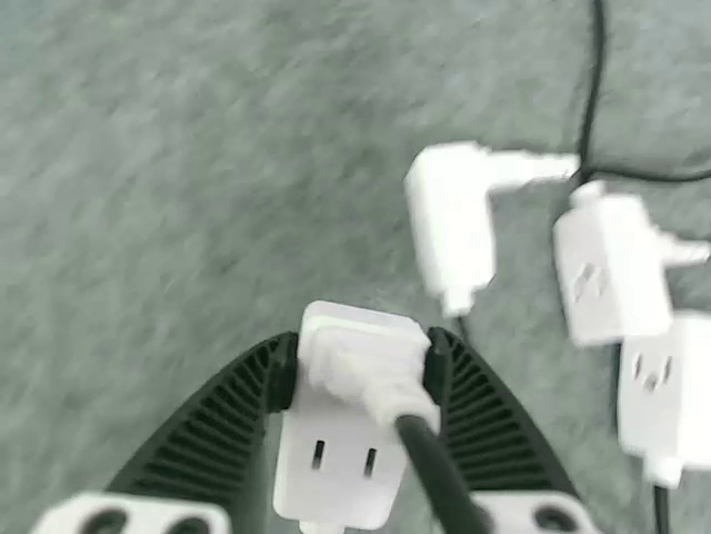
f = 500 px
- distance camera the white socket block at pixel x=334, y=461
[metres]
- Around 0.125 metres.
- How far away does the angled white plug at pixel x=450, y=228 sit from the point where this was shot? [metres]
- The angled white plug at pixel x=450, y=228 sits about 0.168 metres away.
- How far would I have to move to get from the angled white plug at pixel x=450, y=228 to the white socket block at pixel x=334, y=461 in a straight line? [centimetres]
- My estimate is 8.3 centimetres.
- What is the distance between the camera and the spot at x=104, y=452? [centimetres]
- Somewhere near 17.5 centimetres.
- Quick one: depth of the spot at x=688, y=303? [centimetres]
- About 19.3 centimetres from the camera.
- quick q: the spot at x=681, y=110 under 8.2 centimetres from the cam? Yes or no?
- No
